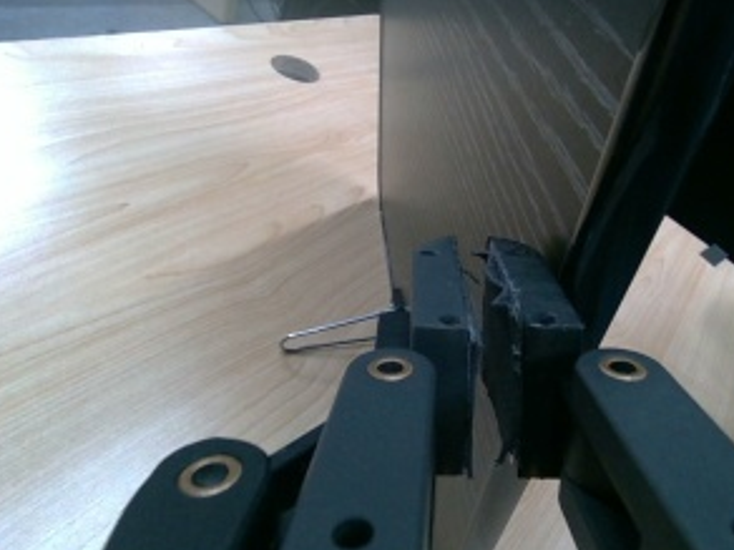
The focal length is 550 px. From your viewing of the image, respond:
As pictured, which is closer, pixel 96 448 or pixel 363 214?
pixel 96 448

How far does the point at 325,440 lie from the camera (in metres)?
0.06

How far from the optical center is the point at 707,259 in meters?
0.56

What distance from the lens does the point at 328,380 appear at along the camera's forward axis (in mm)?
310

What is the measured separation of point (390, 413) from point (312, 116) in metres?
0.47

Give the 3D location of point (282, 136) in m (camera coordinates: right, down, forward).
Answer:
(-0.069, -0.115, 0.462)

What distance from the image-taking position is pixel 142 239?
13.30 inches

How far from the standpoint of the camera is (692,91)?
6.4 centimetres

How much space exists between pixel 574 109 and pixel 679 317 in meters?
0.47

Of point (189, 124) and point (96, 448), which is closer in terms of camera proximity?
point (96, 448)

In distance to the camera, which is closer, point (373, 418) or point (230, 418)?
point (373, 418)

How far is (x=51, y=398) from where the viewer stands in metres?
0.26

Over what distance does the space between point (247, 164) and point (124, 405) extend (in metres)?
0.21

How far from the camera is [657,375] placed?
0.07 m

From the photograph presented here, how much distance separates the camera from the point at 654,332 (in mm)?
441

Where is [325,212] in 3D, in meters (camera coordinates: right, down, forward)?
(-0.030, -0.047, 0.411)

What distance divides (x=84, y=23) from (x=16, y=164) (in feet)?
5.43

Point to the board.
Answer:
(488, 136)
